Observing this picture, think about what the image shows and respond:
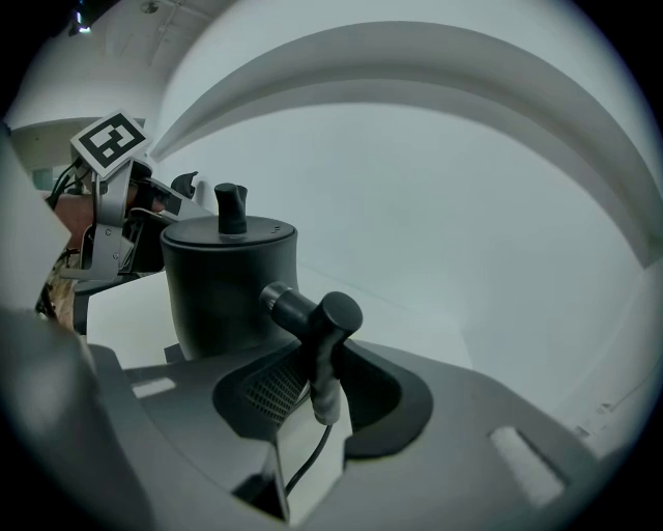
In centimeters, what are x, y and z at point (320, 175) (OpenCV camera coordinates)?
(-2.5, -27.7, 46.1)

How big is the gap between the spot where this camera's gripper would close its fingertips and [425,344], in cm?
39.4

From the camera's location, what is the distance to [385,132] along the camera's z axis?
1.126 ft

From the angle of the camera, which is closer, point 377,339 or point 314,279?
point 377,339

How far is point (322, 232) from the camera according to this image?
51.2cm

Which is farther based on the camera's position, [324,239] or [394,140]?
[324,239]

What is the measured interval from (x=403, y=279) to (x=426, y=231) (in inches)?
5.85

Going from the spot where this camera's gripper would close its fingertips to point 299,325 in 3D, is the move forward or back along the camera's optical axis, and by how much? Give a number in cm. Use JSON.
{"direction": "back", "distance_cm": 2.2}

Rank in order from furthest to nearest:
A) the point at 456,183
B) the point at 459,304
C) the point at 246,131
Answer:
the point at 246,131 > the point at 459,304 > the point at 456,183

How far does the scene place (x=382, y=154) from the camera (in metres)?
0.365

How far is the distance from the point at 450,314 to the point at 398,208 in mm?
347

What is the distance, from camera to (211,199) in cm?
78.1

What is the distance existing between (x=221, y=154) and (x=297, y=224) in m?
0.675

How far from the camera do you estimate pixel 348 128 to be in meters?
0.381

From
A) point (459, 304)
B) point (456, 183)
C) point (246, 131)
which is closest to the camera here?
point (456, 183)

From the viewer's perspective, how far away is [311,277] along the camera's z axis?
0.536 meters

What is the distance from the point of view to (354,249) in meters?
0.476

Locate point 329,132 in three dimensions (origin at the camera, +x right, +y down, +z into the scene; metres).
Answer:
(0.004, -0.410, 0.408)

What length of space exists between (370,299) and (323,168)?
438mm

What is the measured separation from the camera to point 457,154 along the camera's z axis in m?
0.280

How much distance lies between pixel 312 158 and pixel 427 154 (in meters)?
0.344

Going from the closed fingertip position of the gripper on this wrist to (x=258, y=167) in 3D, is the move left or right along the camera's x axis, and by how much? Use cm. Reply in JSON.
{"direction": "left", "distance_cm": 28.6}

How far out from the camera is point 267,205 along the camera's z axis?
0.589 metres

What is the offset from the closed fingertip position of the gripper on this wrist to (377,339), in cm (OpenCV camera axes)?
(13.1, 14.1, 25.8)

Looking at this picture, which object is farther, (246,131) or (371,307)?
(246,131)

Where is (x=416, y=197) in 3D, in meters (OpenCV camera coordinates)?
(0.230, -0.170, 0.359)

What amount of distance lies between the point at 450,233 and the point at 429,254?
7.7cm
